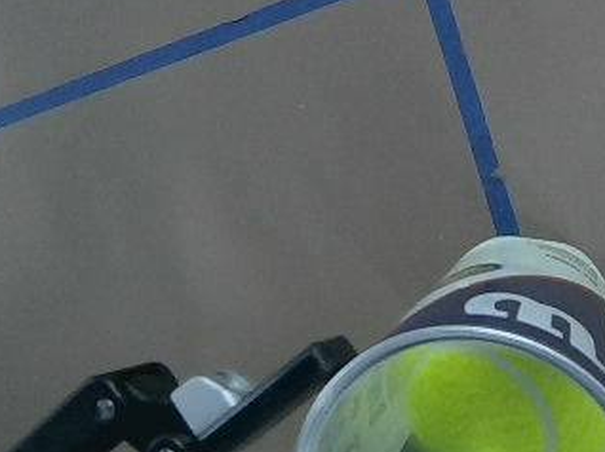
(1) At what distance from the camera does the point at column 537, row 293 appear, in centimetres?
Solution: Its depth is about 21 cm.
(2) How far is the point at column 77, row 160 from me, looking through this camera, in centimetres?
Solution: The point at column 77, row 160 sits about 46 cm away.
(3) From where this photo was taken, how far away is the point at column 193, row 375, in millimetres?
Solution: Estimated at 446 mm.
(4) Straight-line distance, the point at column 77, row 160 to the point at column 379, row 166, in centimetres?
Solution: Around 16 cm.
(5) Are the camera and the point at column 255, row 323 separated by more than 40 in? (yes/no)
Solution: No.
